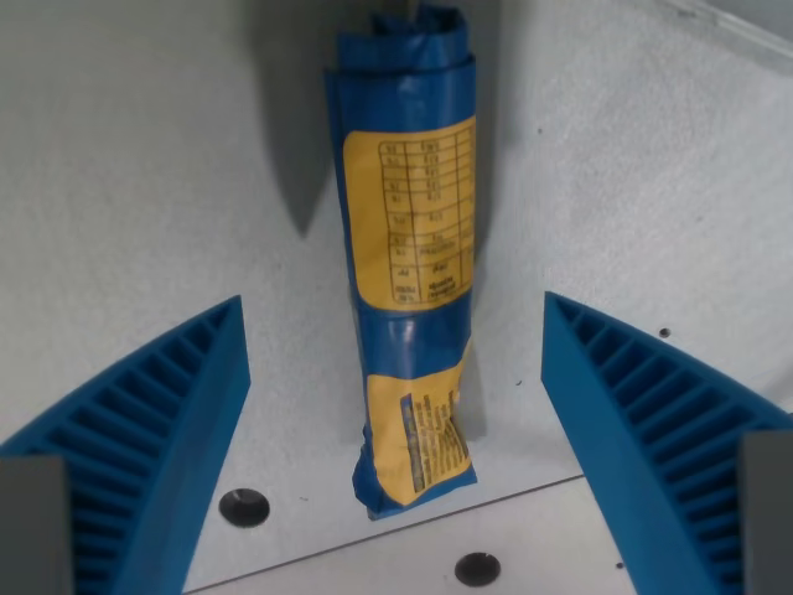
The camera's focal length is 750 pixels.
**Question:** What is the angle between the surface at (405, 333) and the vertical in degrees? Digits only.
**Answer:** 84

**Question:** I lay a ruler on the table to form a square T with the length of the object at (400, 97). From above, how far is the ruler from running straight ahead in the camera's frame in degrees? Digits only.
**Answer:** 87

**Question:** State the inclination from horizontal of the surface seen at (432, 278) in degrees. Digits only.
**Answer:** 15

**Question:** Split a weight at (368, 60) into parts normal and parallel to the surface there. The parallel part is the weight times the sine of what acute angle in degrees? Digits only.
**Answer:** 36

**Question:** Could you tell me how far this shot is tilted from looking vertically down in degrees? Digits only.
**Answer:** 27

